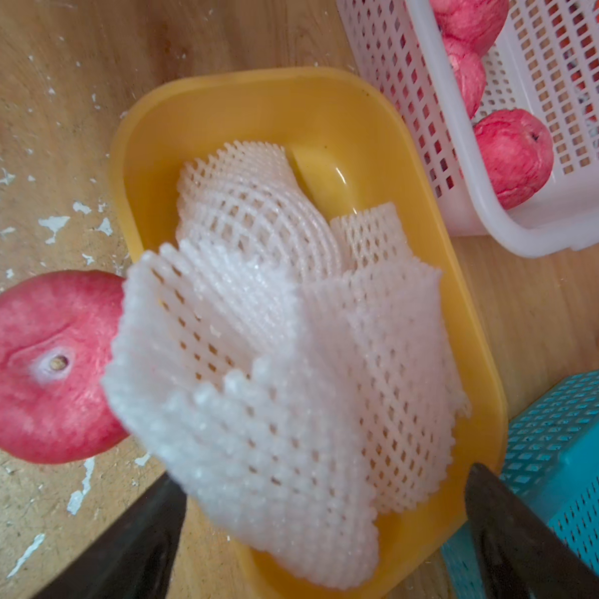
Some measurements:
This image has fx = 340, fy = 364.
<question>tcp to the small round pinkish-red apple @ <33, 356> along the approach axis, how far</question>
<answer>3.7 cm</answer>
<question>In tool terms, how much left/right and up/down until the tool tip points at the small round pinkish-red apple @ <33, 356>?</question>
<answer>11.0 cm left, 1.3 cm up</answer>
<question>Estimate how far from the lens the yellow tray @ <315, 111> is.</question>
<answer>22.1 cm</answer>
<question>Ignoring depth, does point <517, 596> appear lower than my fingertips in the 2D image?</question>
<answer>yes</answer>
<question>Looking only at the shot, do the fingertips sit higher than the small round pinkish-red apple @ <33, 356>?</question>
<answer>no</answer>
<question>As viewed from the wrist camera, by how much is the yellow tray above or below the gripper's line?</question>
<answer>8.9 cm up</answer>
